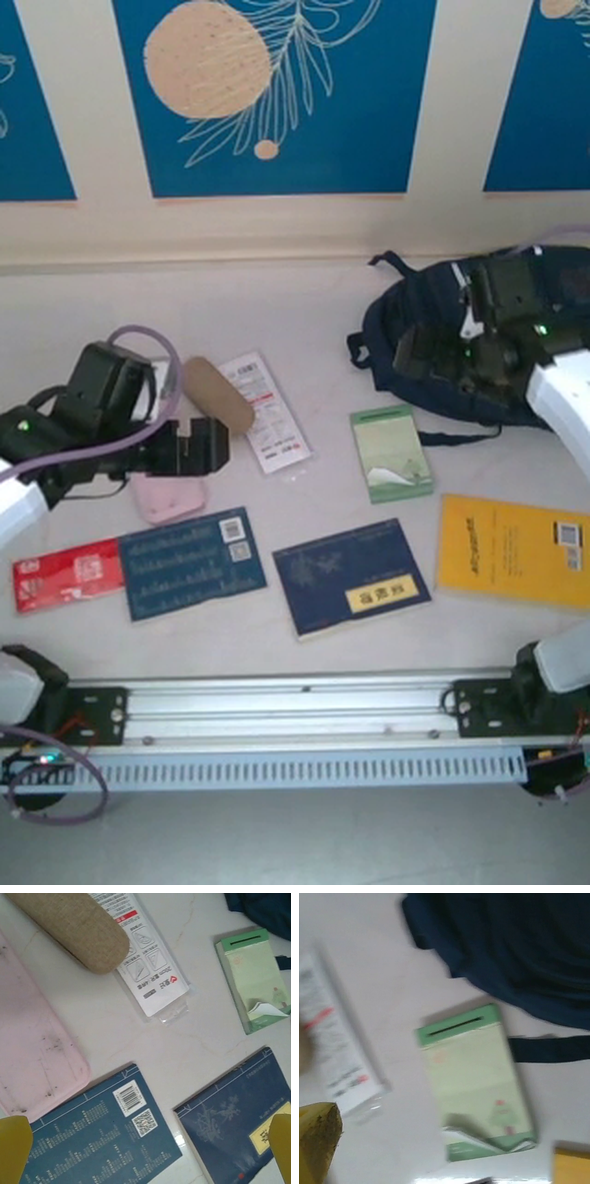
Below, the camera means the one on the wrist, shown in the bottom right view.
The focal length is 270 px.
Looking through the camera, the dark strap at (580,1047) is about 24.9 centimetres away.
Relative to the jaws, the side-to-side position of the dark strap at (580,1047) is 10.7 centimetres to the right.
